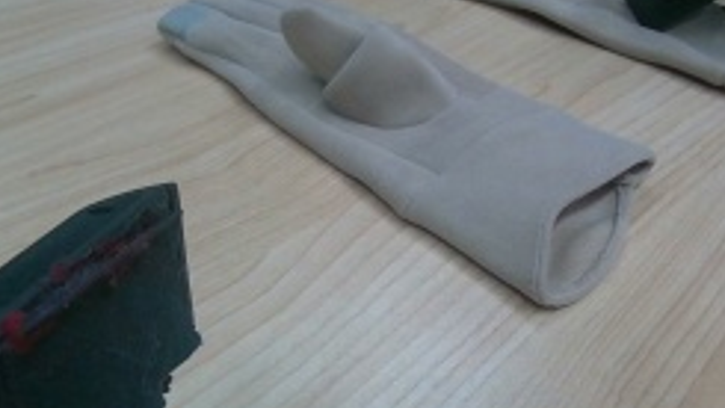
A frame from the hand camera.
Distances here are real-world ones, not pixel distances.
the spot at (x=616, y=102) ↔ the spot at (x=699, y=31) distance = 7.7 centimetres
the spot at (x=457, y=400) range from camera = 16.2 centimetres
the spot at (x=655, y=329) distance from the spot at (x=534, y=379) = 4.1 centimetres
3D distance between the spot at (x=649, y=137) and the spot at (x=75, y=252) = 23.3 centimetres
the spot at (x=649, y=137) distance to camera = 25.0 centimetres
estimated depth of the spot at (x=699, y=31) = 30.5 centimetres
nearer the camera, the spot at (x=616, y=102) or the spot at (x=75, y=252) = The spot at (x=75, y=252)
